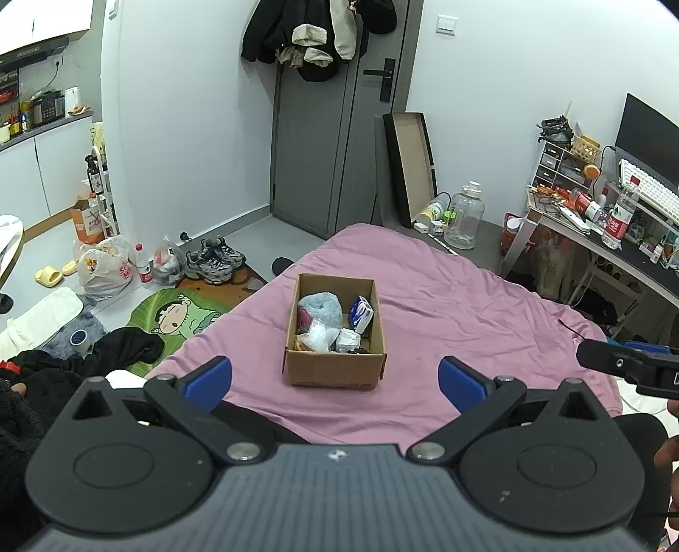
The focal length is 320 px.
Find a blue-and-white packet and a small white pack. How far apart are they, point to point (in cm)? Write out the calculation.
Blue-and-white packet: at (361, 313), depth ≈ 59.0 cm
Small white pack: at (348, 339), depth ≈ 57.8 cm
Gap across the image ≈ 5.2 cm
Depth gap = 59.0 - 57.8 = 1.2 cm
Distance = √(gap across the image² + depth gap²) = √(5.2² + 1.2²) = 5.3 cm
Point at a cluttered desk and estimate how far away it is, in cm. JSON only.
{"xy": [594, 229], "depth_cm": 69.6}
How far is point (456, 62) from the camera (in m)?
0.986
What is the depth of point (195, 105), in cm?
119.6
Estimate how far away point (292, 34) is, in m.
1.038
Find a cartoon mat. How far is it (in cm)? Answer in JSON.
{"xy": [174, 316], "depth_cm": 119.2}
